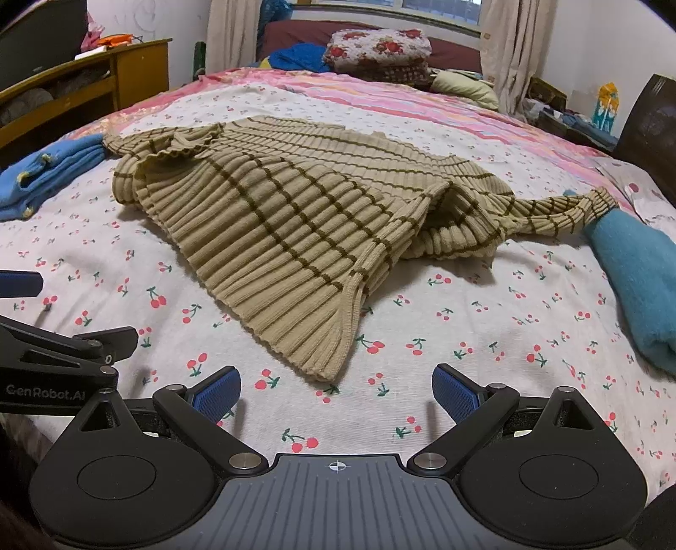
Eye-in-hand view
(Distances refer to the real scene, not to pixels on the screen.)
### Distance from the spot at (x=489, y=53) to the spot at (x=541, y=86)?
42.4 cm.

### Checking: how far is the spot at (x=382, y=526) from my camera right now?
3.9 cm.

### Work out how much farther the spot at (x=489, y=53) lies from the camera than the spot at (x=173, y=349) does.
136.0 cm.

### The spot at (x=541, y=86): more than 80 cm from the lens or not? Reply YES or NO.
YES.

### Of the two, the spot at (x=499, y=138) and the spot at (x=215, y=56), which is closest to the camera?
The spot at (x=499, y=138).

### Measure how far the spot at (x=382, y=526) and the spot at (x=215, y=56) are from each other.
264.3 cm.

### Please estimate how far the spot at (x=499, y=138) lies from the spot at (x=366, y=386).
68.5 cm.

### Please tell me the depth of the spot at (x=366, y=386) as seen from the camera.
16.6 cm.

